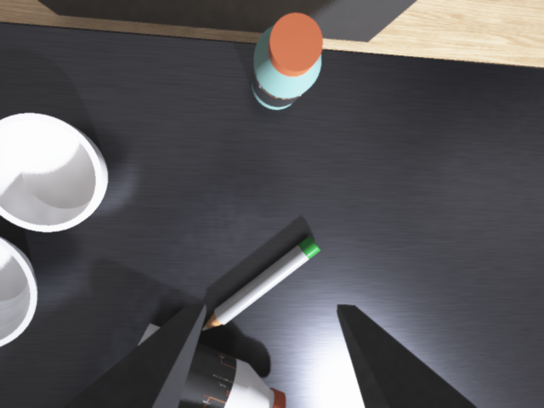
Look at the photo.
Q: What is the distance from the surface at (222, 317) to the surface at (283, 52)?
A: ~23.8 centimeters
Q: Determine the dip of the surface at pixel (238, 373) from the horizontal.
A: ~75 deg
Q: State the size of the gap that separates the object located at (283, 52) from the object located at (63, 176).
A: ~13.6 centimeters
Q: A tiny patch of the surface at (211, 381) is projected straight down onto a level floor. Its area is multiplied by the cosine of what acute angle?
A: ~43 deg
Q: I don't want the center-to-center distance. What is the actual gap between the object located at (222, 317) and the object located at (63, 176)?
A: ~14.6 centimeters
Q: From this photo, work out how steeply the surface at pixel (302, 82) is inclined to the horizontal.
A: ~64 deg
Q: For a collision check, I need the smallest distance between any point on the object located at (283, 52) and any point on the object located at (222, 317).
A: ~12.5 centimeters
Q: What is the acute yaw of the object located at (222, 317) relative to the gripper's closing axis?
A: ~38 deg
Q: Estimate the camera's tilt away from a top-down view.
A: ~13 deg
